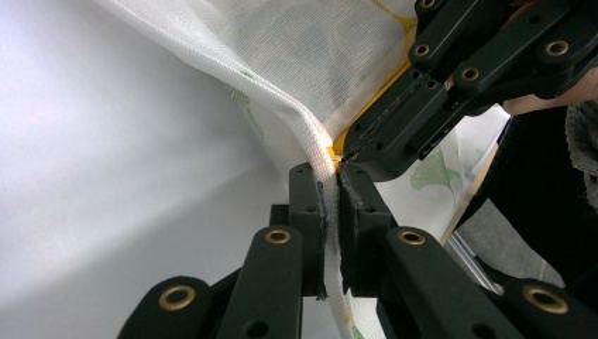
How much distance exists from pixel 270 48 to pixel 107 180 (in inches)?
3.99

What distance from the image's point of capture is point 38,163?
0.12 m

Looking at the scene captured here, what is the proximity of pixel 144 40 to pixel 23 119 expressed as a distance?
0.08 meters

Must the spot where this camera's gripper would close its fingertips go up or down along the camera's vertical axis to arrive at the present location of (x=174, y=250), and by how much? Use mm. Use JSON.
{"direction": "down", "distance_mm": 27}

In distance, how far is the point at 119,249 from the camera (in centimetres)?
11.8

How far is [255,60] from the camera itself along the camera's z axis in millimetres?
162

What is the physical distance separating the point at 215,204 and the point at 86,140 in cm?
6.2

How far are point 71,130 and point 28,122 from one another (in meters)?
0.01

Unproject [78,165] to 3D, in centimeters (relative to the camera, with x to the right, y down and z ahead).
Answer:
(-9.1, -0.1, 12.6)

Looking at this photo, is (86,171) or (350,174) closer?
(350,174)

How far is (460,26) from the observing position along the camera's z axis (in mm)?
109

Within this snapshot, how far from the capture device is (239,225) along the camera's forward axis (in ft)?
0.48

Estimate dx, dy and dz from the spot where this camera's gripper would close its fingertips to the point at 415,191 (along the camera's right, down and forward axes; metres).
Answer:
(0.075, 0.010, 0.109)

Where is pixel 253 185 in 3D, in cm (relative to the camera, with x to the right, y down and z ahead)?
(-2.3, 0.9, 16.0)

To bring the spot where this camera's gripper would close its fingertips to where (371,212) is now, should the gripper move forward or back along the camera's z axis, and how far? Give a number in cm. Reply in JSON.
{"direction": "back", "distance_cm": 3.6}

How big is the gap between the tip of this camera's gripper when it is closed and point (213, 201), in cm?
6.1

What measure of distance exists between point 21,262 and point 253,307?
0.335 ft

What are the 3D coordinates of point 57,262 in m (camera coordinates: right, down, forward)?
(-0.086, 0.033, 0.108)

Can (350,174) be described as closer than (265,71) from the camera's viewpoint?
Yes

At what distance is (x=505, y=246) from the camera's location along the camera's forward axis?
1.39m

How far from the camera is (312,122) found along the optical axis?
9.9 cm

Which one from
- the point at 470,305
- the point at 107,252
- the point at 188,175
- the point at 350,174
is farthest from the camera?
the point at 188,175

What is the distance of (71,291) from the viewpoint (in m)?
0.11

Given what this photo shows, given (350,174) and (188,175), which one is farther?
(188,175)

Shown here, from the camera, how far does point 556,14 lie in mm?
95

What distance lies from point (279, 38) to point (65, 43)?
107mm

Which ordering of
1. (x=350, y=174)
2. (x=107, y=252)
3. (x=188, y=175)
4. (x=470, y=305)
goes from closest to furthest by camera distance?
(x=470, y=305) < (x=350, y=174) < (x=107, y=252) < (x=188, y=175)
